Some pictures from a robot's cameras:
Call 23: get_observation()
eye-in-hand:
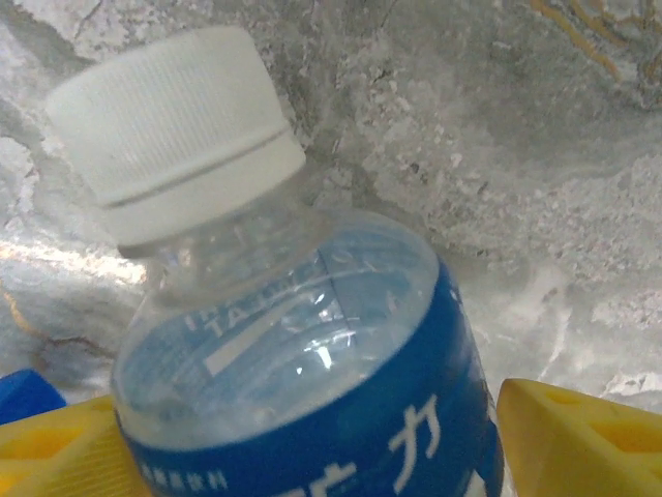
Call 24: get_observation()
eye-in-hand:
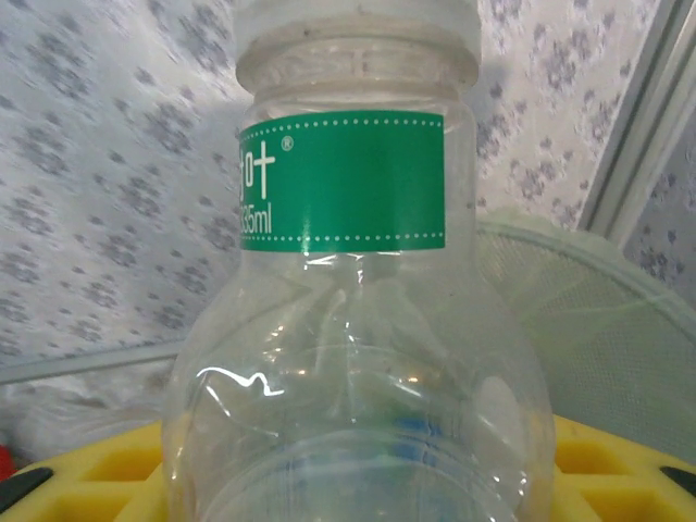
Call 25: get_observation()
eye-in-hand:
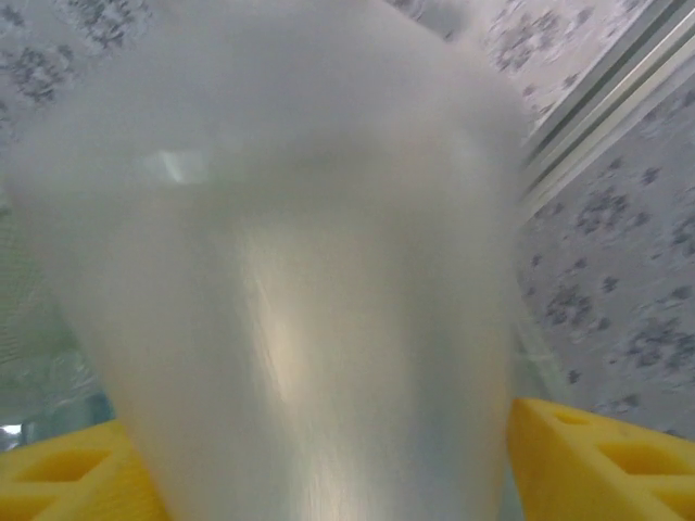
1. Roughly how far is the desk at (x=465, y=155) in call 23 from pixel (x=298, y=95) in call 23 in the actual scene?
Around 1.7 in, point to point.
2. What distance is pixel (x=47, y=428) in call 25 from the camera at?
Roughly 6.9 in.
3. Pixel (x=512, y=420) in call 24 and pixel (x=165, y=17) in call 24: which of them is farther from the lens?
Pixel (x=165, y=17) in call 24, I'd say.
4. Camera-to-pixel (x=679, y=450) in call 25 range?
Pixel (x=679, y=450) in call 25 sits about 2.6 in away.
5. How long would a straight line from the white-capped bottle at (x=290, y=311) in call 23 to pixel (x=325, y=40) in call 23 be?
It's about 2.3 in.
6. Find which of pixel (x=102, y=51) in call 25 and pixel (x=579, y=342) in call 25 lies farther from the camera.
Probably pixel (x=579, y=342) in call 25.
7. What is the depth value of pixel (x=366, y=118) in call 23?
3.6 in from the camera.
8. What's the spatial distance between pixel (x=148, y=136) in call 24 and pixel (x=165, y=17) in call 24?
Just about 4.1 in.
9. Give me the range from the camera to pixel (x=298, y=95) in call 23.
Pixel (x=298, y=95) in call 23 sits about 3.5 in away.
